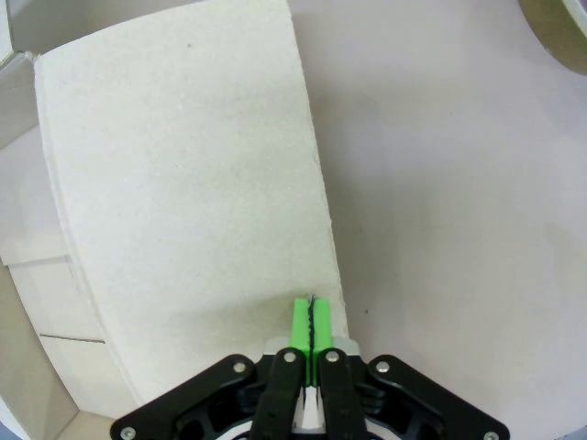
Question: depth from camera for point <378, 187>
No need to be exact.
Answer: 20 cm

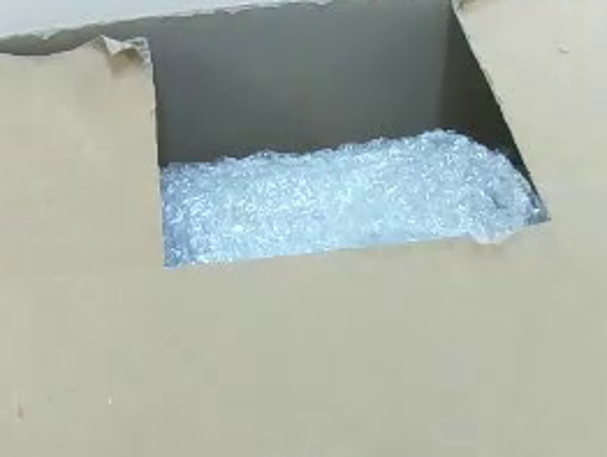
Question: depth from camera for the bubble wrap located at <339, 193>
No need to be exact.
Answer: 28 cm

